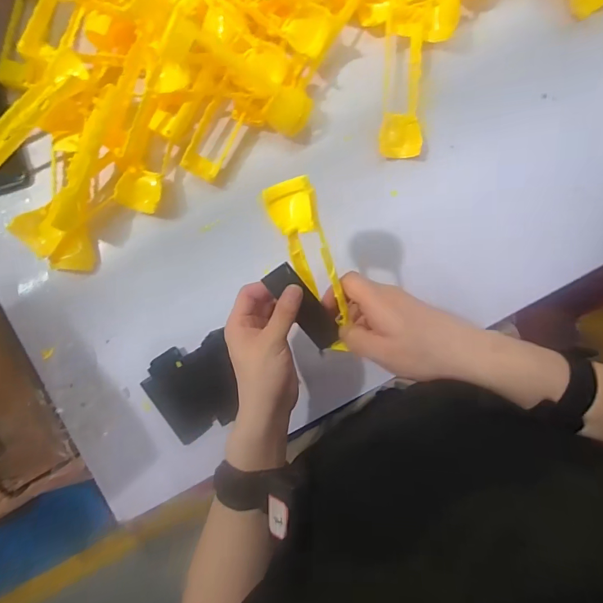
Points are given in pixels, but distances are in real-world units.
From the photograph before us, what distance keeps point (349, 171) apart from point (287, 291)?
0.717ft

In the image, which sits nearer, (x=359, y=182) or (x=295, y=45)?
(x=295, y=45)

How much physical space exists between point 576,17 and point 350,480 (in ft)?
1.893

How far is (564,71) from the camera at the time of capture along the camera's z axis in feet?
1.585

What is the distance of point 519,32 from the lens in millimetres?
481

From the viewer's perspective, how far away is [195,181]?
496 millimetres

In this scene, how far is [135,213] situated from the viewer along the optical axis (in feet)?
1.628

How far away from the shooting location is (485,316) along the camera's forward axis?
479 mm

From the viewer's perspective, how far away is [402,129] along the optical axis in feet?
1.530

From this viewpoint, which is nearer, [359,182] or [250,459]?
[250,459]

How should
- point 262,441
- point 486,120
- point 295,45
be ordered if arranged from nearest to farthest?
point 262,441 < point 295,45 < point 486,120

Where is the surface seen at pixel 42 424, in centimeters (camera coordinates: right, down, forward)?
(-30.5, 14.5, 47.3)

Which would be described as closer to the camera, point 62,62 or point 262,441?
point 262,441

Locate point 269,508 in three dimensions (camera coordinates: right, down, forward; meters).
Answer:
(-0.028, 0.181, 0.351)

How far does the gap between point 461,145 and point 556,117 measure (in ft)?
0.407

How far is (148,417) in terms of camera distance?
1.609 ft

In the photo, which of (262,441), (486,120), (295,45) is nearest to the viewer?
(262,441)

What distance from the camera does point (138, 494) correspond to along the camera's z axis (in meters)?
0.494

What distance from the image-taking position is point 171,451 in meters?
0.493

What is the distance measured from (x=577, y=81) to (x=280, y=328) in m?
0.473

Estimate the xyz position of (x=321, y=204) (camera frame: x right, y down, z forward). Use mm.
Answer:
(25, -122, 505)

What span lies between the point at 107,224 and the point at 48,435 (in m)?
0.260

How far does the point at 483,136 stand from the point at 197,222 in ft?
1.212
